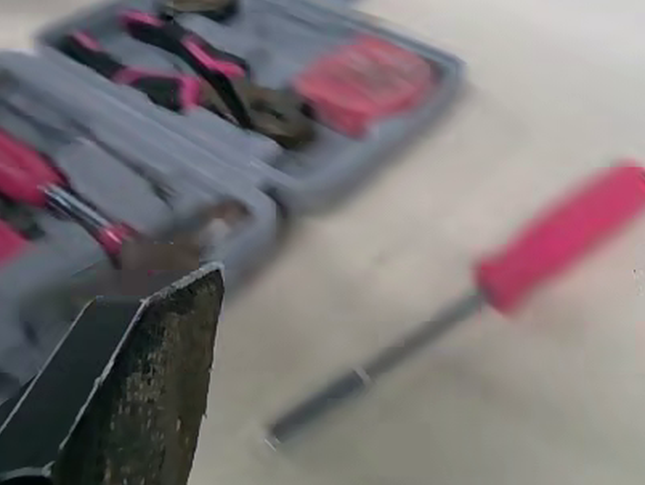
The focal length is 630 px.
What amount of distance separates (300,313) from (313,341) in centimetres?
1.3

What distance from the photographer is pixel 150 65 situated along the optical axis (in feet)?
1.056

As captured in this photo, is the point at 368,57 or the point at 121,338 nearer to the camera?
the point at 121,338

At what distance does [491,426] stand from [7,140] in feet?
0.738

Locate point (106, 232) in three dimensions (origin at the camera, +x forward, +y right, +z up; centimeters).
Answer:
(23.0, -7.6, 0.4)

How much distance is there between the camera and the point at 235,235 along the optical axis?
223 mm

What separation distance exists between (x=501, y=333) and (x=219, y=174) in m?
0.120

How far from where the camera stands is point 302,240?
0.812 ft

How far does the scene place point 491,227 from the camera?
0.245 meters

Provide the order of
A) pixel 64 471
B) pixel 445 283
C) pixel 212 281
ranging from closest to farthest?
pixel 64 471, pixel 212 281, pixel 445 283

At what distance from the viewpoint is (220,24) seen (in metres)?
0.351

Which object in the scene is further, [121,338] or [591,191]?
[591,191]

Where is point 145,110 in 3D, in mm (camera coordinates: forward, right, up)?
(280, -76, 57)

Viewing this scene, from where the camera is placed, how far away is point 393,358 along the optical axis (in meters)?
0.207

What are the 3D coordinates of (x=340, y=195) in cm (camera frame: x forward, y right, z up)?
(25.1, 0.8, 1.9)

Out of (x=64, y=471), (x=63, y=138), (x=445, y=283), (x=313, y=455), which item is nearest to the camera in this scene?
(x=64, y=471)

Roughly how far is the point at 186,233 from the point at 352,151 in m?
0.073

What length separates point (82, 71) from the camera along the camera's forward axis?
0.994 feet

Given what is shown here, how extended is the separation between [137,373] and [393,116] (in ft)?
0.708

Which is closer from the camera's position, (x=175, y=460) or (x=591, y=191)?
(x=175, y=460)

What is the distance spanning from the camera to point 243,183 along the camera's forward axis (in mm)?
239

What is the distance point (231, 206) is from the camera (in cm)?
23.4

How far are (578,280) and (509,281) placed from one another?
0.032 metres
